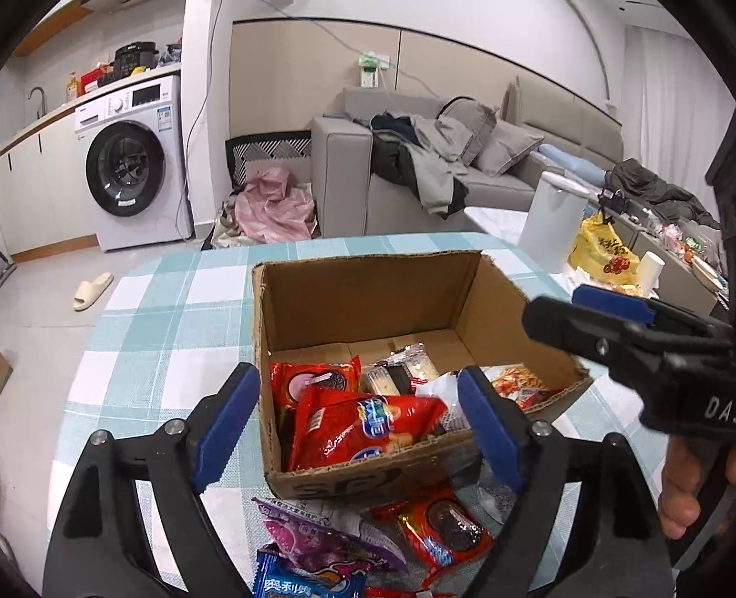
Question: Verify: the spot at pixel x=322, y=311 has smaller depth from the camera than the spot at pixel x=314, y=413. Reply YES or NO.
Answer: NO

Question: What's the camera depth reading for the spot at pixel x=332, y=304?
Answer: about 0.252 m

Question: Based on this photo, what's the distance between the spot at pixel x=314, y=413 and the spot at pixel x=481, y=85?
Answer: about 2.351 m

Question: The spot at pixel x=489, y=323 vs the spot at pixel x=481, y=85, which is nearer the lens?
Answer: the spot at pixel x=489, y=323

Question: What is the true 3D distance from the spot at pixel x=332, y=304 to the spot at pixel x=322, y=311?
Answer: about 0.011 m

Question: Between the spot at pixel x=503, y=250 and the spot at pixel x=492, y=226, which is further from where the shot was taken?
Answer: the spot at pixel x=492, y=226

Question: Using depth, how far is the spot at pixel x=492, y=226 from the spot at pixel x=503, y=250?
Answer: about 0.354 m

